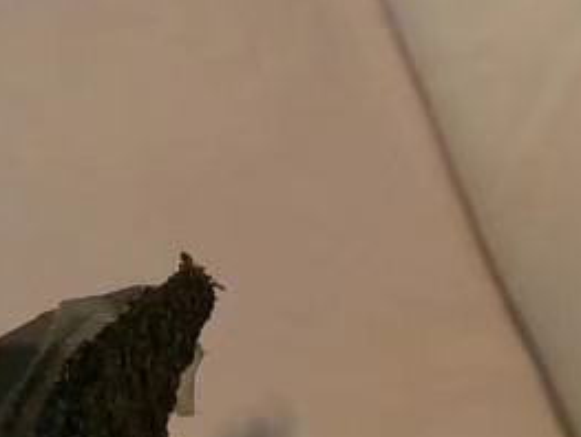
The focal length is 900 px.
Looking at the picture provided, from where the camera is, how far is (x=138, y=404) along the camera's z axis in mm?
93

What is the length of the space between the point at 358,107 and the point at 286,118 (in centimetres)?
1.9

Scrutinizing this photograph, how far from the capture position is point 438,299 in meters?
0.198

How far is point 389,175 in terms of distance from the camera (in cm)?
21.6

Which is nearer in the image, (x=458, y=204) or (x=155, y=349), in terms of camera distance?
(x=155, y=349)

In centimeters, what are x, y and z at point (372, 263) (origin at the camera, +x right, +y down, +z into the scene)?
(1.9, 1.0, 20.5)

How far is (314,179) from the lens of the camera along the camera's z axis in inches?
8.61

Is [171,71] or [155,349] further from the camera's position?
[171,71]

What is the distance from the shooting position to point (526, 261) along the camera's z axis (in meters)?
0.186

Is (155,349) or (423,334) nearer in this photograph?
(155,349)

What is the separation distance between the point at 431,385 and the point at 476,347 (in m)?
0.013

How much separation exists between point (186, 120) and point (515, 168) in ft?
0.286

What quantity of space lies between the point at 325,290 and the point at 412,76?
6.4 centimetres

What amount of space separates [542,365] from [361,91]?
86mm

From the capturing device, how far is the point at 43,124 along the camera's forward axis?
0.792 ft

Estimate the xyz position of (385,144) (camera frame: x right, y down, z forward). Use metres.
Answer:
(0.024, -0.018, 0.221)

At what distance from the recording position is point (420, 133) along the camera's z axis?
8.72 inches

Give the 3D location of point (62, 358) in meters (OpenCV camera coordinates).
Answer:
(-0.019, 0.012, 0.080)

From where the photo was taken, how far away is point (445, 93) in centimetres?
21.3

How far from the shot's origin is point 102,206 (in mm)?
224
